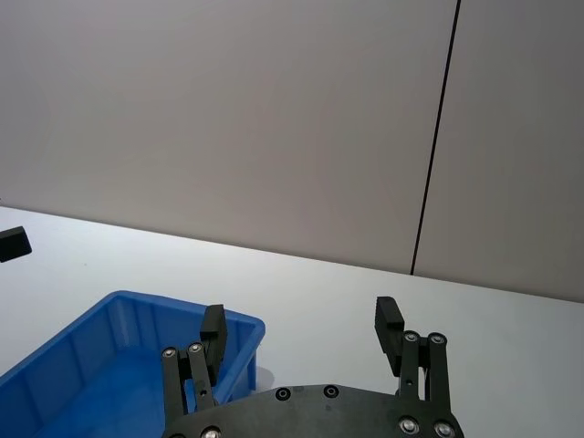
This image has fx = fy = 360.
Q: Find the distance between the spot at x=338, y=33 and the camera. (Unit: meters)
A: Maybe 0.473 metres.
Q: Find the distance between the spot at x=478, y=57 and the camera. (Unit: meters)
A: Maybe 0.433 metres.
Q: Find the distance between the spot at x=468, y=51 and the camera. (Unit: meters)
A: Maybe 0.434 metres.
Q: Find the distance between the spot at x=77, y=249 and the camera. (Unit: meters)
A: Maybe 0.612 metres.
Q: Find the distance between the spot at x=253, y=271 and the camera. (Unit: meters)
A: Maybe 0.564 metres.
